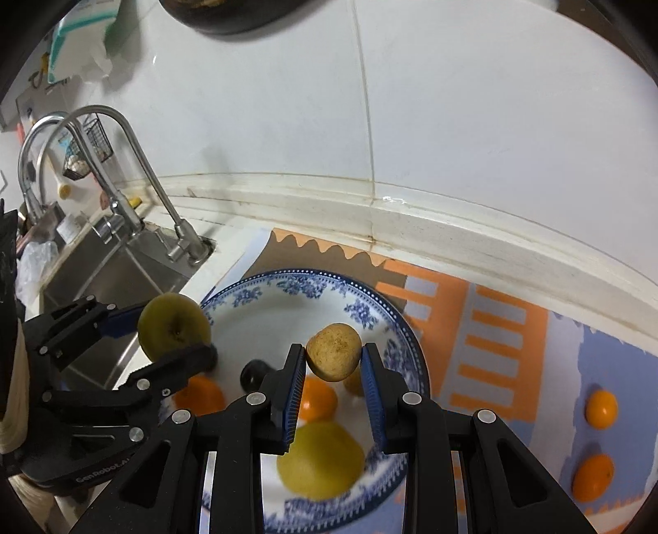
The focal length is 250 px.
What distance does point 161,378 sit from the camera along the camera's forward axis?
0.10 metres

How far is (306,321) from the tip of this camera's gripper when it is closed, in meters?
0.08

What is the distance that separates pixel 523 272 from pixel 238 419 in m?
0.25

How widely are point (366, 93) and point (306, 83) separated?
0.05 metres

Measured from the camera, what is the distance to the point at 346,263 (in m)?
0.24

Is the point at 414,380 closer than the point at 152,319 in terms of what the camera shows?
No

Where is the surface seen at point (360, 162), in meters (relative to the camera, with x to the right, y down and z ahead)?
(0.025, -0.110, 0.211)

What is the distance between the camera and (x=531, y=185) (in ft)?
0.47

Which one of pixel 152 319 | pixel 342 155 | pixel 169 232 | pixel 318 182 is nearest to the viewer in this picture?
pixel 152 319

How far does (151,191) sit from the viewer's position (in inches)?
16.73

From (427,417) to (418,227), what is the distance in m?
0.19

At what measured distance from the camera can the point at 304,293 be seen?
0.22 metres

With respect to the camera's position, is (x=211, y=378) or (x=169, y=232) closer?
(x=211, y=378)

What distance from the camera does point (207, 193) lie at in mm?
334

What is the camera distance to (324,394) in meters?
0.14

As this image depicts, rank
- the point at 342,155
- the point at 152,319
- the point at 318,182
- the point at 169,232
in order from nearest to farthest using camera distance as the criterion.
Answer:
the point at 152,319 → the point at 342,155 → the point at 318,182 → the point at 169,232

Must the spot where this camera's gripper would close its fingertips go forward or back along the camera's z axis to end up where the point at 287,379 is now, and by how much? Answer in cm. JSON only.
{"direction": "back", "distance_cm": 3.8}

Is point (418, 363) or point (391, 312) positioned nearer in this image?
point (418, 363)

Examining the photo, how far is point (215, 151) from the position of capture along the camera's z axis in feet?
0.91

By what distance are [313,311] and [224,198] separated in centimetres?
23.1

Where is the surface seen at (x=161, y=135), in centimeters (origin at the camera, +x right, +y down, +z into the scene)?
(-27.7, -23.9, 28.8)

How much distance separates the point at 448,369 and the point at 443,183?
150mm

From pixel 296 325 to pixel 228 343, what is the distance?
0.06 metres

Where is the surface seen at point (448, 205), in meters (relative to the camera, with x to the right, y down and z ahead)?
(0.102, -0.069, 0.201)

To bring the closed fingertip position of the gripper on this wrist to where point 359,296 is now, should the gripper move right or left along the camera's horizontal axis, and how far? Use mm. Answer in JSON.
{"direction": "right", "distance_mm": 20}

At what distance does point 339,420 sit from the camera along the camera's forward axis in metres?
0.15

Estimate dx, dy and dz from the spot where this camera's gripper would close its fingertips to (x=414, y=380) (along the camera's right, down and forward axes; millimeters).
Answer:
(53, 29, 24)
